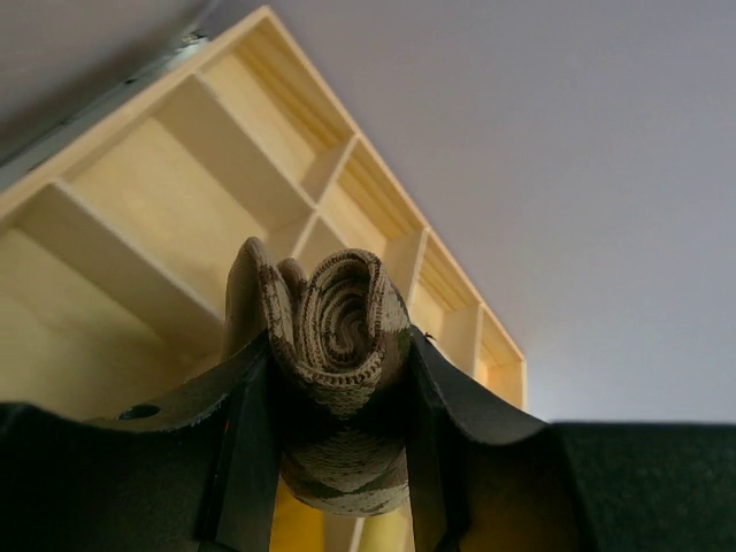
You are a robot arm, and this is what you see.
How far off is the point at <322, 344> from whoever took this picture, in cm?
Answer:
About 11.5 cm.
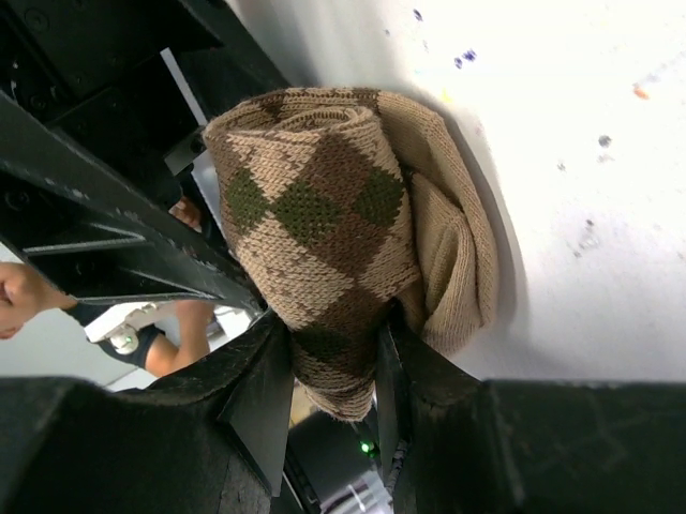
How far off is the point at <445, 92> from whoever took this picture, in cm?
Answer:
About 9.5 cm.
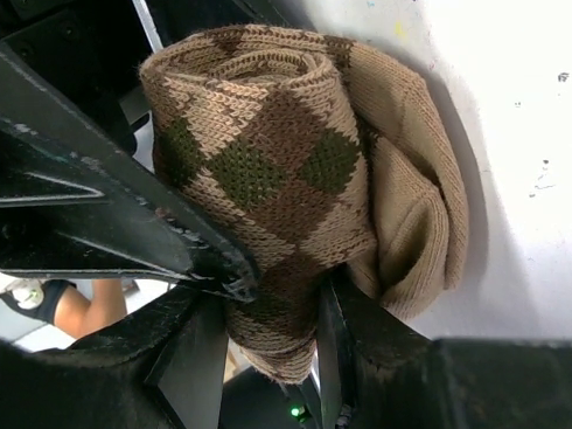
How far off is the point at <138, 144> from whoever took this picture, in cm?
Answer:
About 16.1 cm.
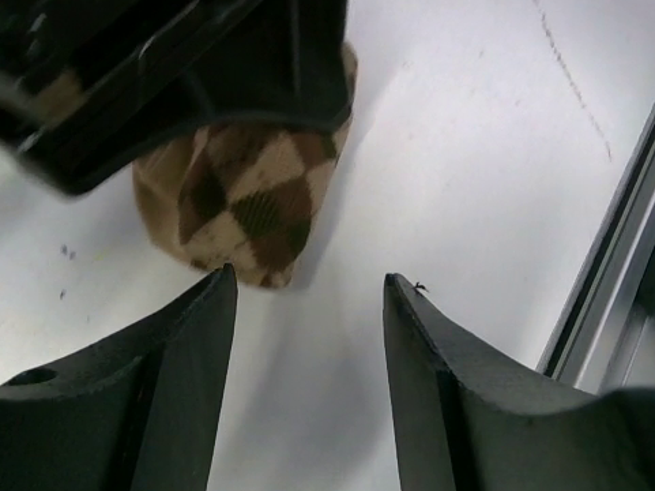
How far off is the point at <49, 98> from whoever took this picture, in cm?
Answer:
About 9.1 cm.
